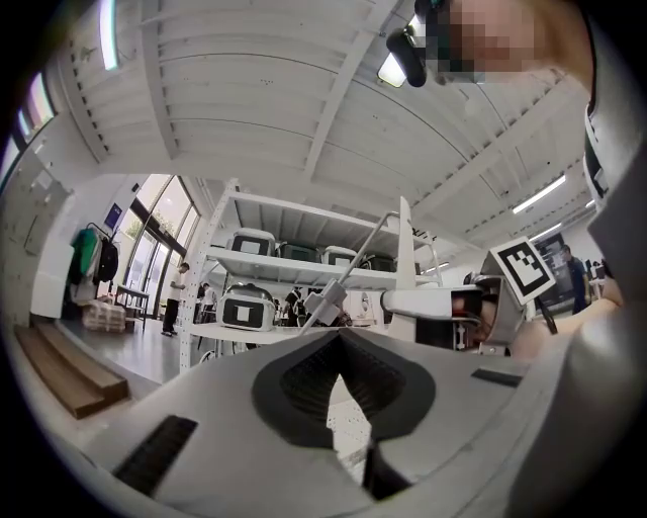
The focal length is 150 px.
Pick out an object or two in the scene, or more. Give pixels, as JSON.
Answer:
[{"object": "hanger", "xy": [406, 253]}]

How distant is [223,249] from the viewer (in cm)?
71.6

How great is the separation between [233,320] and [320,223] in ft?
2.932

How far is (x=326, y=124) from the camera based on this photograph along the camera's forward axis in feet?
3.600

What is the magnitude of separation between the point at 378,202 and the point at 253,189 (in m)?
2.814

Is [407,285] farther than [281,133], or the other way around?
[281,133]

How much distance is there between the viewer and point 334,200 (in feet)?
6.463

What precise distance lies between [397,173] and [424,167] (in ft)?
1.179

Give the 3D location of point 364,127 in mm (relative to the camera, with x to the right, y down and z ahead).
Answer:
(354, -1316, 1254)

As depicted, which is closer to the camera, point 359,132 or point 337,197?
point 359,132

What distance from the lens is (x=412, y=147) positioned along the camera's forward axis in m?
1.388

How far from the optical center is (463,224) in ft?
8.777

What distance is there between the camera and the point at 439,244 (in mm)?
3986

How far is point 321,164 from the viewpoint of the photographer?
1691 millimetres

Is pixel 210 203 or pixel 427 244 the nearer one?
pixel 427 244

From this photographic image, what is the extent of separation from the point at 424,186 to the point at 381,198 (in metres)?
0.669

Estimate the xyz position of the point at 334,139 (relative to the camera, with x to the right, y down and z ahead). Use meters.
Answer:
(0.048, -1.263, 1.387)

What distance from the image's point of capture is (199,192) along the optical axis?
10.706ft
